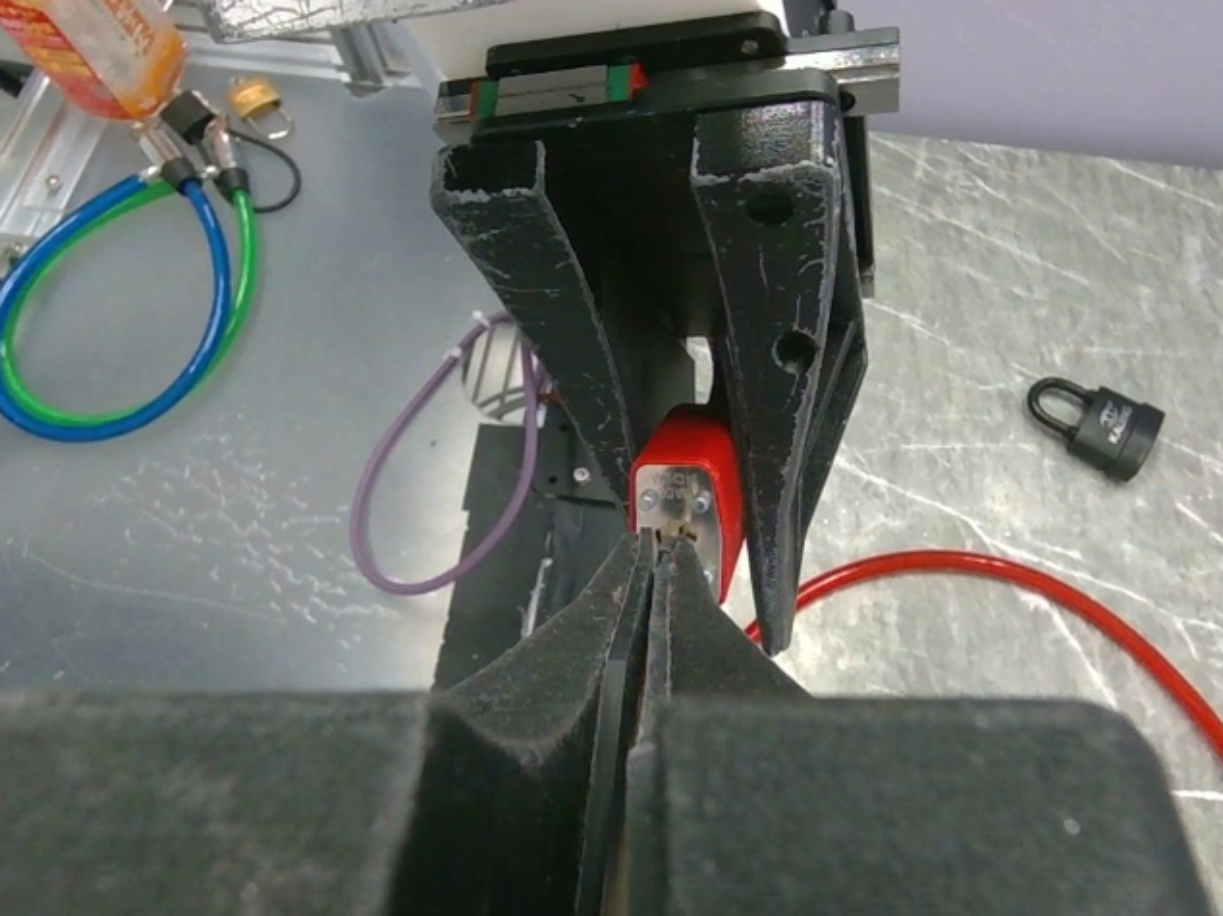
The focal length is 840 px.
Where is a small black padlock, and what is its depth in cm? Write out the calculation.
Location: (1100, 423)
Edges: (1077, 455), (1104, 387)
Size in the image = √((1104 − 1077)² + (455 − 387)²) = 73 px
True size ≈ 5.3 cm
Depth = focal length × true size / size in the image = 840 × 5.3 / 73 = 61.0 cm
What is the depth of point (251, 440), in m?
0.593
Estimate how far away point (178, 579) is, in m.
0.555
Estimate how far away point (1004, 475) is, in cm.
59.5
